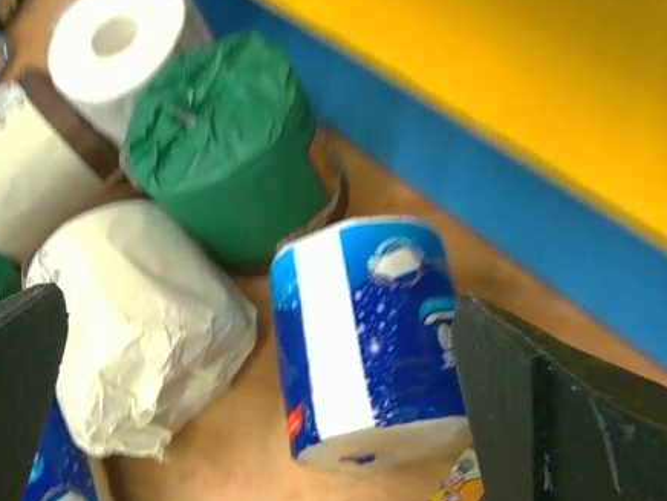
Suppose something hits the green roll @ (x=219, y=158) on the side next to the blue-and-white roll @ (x=363, y=291). Does the green roll @ (x=219, y=158) move right or left in the image?
Answer:
left
Rotate the picture 90 degrees clockwise: which edge, bottom or top, is the green roll @ (x=219, y=158) now closer to?
Answer:
top
